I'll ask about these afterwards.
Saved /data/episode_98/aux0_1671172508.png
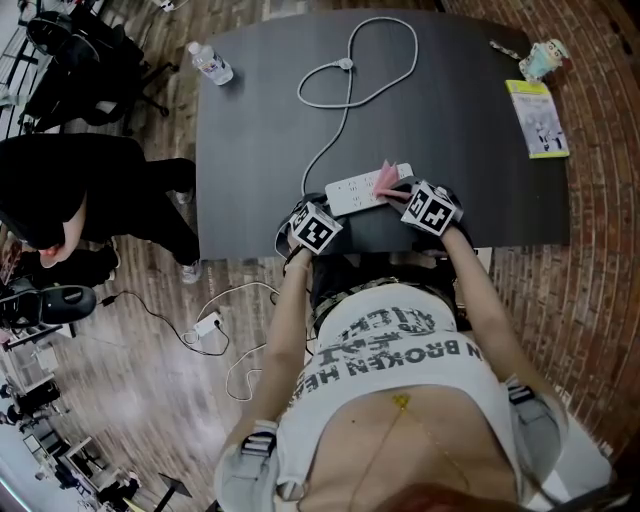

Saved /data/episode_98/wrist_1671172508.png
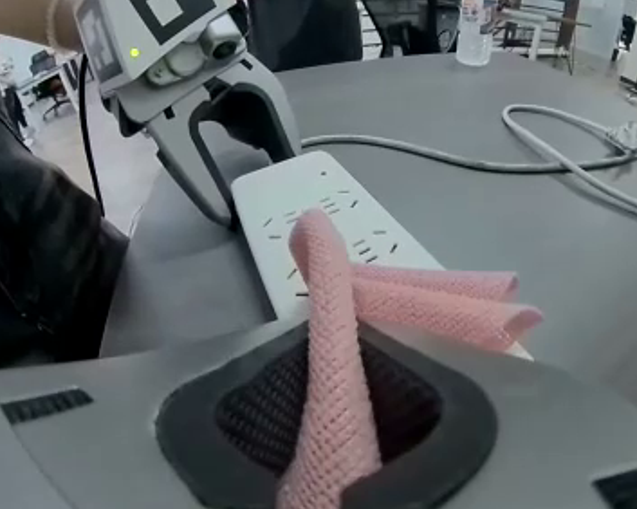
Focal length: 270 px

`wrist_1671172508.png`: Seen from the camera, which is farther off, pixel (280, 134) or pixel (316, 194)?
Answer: pixel (280, 134)
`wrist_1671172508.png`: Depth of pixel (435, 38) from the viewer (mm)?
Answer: roughly 1045 mm
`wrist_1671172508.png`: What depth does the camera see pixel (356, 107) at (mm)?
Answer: roughly 332 mm
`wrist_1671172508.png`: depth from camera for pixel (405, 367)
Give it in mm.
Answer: roughly 73 mm
